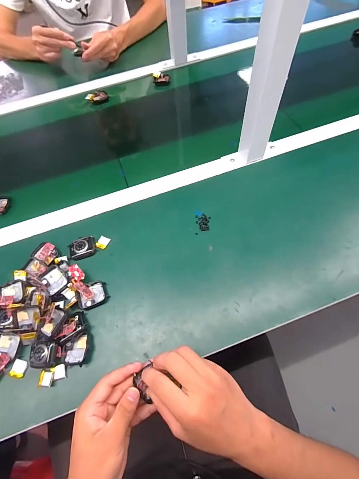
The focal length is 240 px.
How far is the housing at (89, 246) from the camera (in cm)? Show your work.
Edges: (69, 253), (110, 238)
Actual size ≈ 7.8 cm
Size in pixels = √((110 - 69)² + (253 - 238)²) = 44 px
Distance from the camera = focal length · actual size / size in pixels = 240 · 7.8 / 44 = 42.5 cm
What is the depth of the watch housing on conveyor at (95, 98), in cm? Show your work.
Edges: (85, 100), (108, 94)
Actual size ≈ 6.3 cm
Size in pixels = √((108 - 85)² + (100 - 94)²) = 24 px
Distance from the camera = focal length · actual size / size in pixels = 240 · 6.3 / 24 = 63.0 cm
